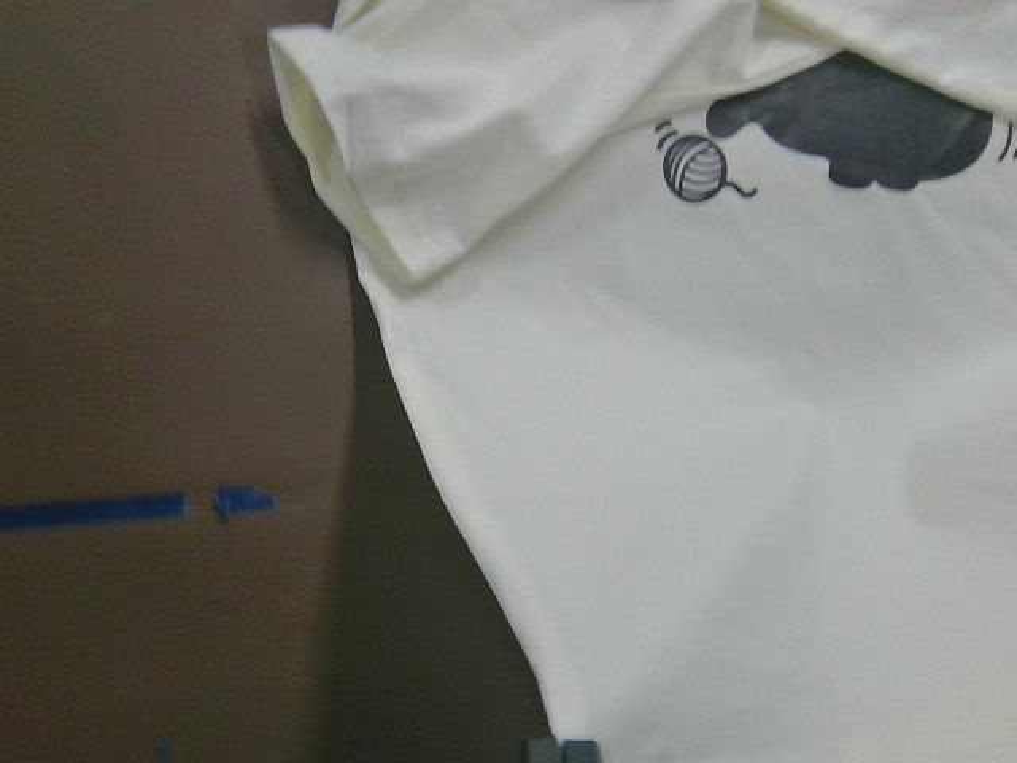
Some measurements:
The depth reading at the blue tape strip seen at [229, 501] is 311 mm.
